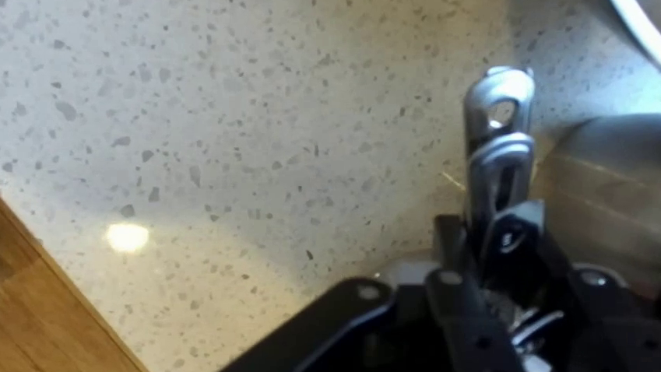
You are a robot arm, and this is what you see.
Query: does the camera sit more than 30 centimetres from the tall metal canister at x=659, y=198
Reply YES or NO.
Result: NO
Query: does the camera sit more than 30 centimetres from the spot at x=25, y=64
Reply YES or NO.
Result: NO
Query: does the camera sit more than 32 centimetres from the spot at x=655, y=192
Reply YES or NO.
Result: NO
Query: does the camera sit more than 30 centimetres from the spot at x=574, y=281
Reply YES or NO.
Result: NO
